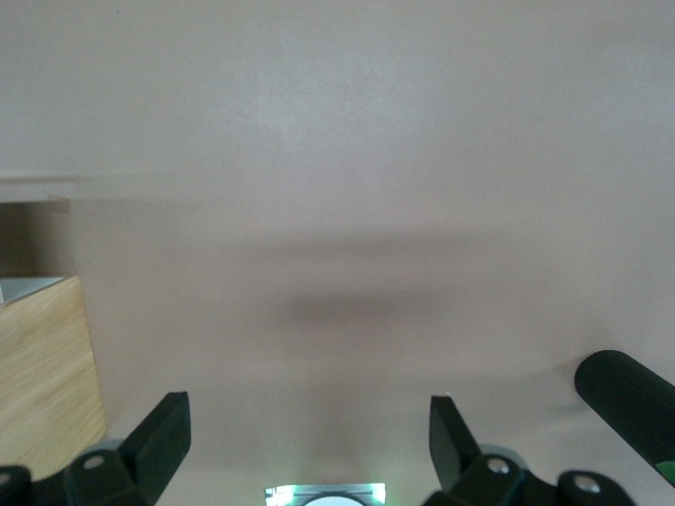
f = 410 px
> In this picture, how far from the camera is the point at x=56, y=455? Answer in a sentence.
It's 0.530 metres away.
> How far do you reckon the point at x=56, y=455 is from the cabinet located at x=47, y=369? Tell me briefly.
Estimated: 0.118 metres.
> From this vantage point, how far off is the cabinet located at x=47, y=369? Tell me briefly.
0.515 metres.
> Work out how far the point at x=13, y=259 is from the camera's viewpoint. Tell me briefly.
Depth: 0.569 metres.
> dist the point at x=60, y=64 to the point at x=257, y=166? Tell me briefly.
Close to 0.275 metres.
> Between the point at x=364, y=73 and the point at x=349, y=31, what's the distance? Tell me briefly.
roughly 0.053 metres
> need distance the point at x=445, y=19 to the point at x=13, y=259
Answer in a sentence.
I'd say 0.667 metres.
